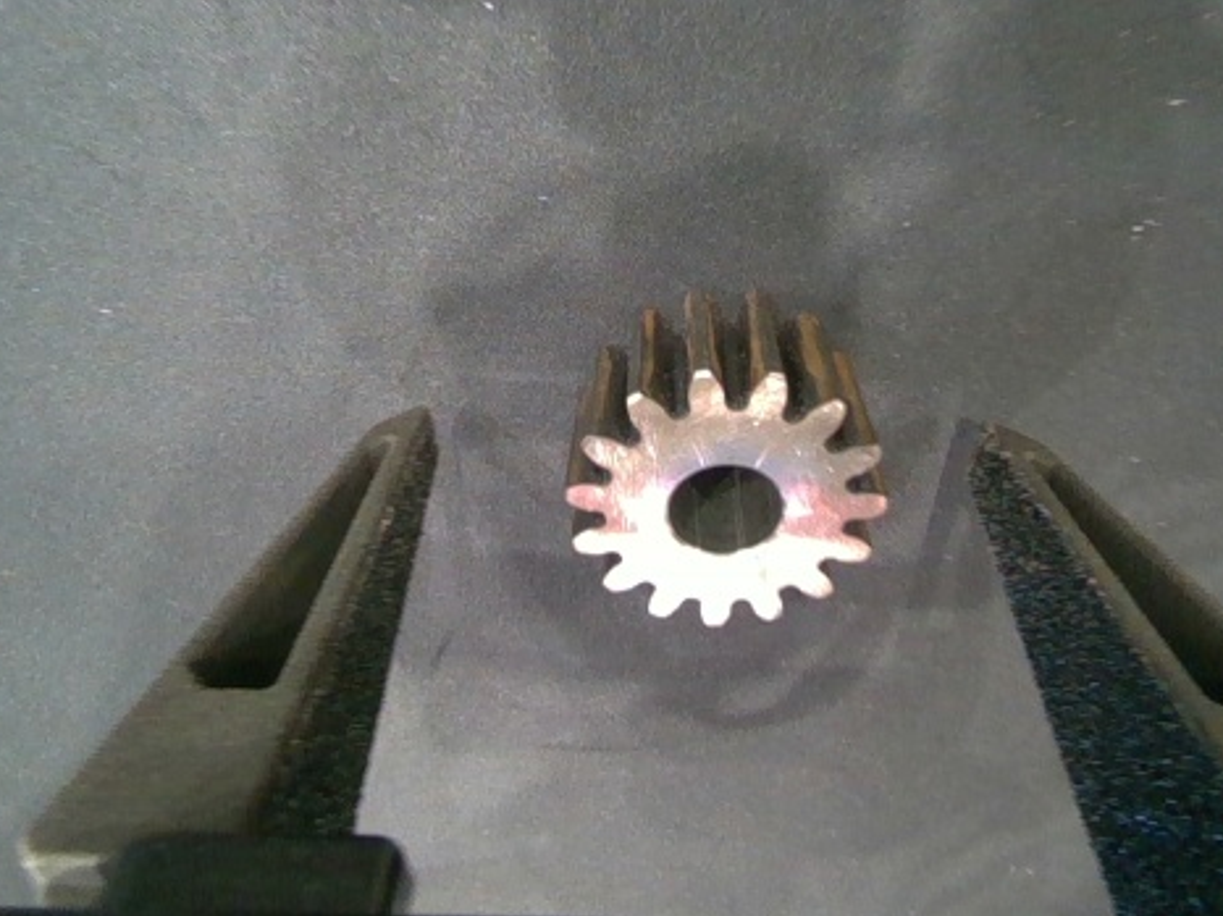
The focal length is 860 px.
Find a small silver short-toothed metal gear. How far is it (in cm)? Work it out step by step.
Position in the image: (741, 418)
Opposite edges: (570, 475), (875, 441)
Size in the image = sqrt((875 - 570)^2 + (475 - 441)^2) = 307 px
Physical size ≈ 4.0 cm
Depth = focal length * physical size / size in the image = 860 * 4.0 / 307 = 11.2 cm
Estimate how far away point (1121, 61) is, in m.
0.104
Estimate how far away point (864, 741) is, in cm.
18.0
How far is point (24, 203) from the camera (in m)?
0.116
